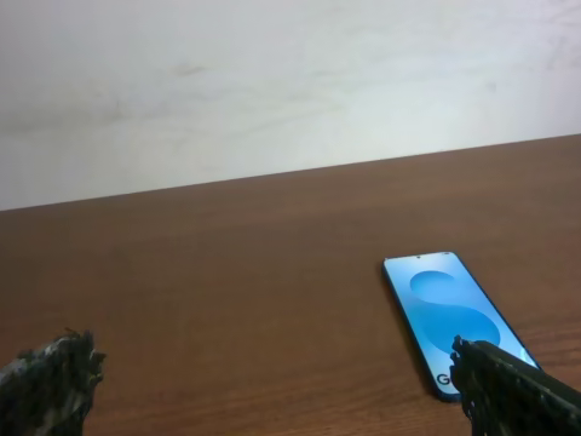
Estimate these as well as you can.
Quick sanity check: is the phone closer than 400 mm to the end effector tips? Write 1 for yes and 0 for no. 1
